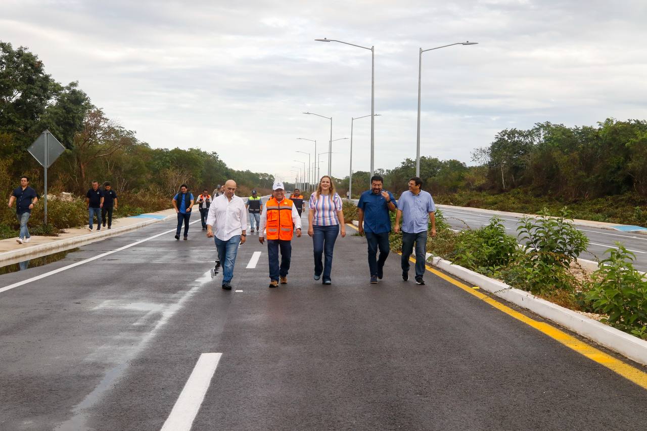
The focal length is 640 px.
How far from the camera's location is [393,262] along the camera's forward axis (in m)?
14.3

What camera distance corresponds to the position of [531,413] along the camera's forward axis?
173 inches

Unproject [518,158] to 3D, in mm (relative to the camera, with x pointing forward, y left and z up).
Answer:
(62000, -18803, 5463)

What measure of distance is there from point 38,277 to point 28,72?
32791 millimetres

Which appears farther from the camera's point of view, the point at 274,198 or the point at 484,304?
the point at 274,198

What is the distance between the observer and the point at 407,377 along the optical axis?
523 centimetres

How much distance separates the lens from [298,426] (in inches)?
162

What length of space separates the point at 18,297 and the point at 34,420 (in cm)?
551

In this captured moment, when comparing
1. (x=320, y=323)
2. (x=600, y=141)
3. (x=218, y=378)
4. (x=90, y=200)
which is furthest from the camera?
(x=600, y=141)

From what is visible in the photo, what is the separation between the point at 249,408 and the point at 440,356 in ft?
7.07

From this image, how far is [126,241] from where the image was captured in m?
19.7

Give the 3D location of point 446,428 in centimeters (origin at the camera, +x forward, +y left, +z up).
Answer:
(410, -78, -136)

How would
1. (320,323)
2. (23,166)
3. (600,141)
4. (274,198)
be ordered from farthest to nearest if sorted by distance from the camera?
(600,141), (23,166), (274,198), (320,323)

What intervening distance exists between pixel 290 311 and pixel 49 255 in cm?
929

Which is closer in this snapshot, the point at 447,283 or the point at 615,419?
the point at 615,419

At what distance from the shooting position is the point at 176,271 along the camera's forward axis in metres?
12.4

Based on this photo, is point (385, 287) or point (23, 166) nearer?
point (385, 287)

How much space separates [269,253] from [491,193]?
5531 centimetres

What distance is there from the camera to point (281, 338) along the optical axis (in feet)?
21.7

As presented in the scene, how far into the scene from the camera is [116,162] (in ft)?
181

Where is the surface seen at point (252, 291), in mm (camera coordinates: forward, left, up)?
(9883, 1092, -1166)

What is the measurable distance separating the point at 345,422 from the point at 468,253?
28.0 feet

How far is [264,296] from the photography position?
9.35 metres
